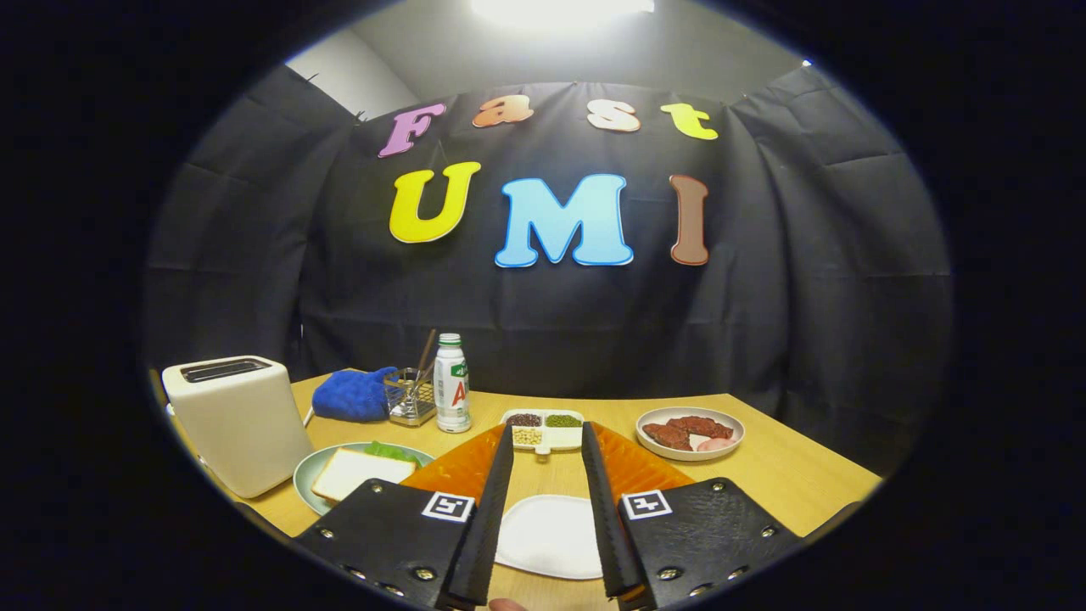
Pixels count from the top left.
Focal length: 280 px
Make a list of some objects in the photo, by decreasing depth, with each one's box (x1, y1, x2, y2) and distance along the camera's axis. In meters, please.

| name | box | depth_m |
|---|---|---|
| blue letter M | [495, 174, 634, 267] | 0.689 |
| white plate | [635, 406, 745, 462] | 0.510 |
| metal wire basket | [383, 366, 435, 418] | 0.454 |
| white bottle | [434, 334, 471, 433] | 0.445 |
| white divided tray | [501, 409, 585, 455] | 0.435 |
| red meat slice | [667, 416, 734, 439] | 0.434 |
| red meat slice | [642, 423, 692, 451] | 0.407 |
| blue cloth | [312, 367, 396, 422] | 0.402 |

